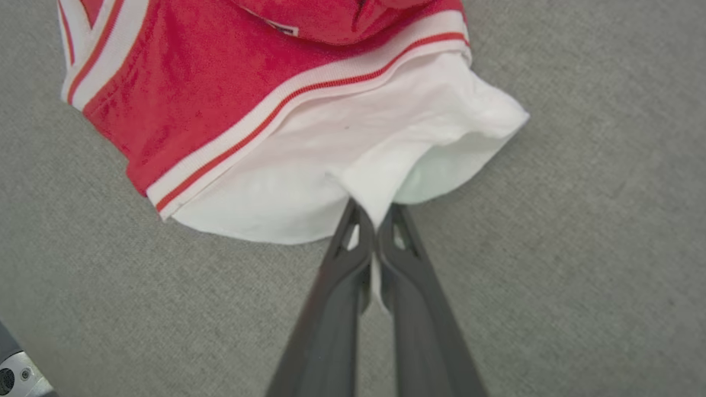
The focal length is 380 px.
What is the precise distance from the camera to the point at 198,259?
0.179 m

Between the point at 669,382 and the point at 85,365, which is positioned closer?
the point at 669,382

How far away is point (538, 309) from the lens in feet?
0.517

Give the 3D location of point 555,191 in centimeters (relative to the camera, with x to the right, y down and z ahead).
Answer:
(9.1, -0.3, 16.2)

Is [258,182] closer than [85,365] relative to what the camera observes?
Yes

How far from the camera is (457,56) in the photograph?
0.515 feet

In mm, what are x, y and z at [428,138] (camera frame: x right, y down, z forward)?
(26, -21, 126)

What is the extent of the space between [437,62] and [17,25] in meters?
0.237

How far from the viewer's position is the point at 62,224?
0.636ft

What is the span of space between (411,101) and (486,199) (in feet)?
0.181

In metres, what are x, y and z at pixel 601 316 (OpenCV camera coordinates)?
(0.107, 0.051, 0.155)

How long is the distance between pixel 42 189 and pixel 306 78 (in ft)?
0.499

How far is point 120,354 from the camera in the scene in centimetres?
18.4

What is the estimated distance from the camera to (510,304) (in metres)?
0.159

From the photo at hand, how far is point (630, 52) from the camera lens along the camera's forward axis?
16.9 centimetres

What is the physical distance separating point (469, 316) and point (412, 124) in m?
0.087

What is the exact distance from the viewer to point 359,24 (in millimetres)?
145

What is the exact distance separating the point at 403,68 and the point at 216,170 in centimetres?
9.6

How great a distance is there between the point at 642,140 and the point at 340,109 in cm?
14.1

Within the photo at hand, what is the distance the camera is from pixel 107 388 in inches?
7.28
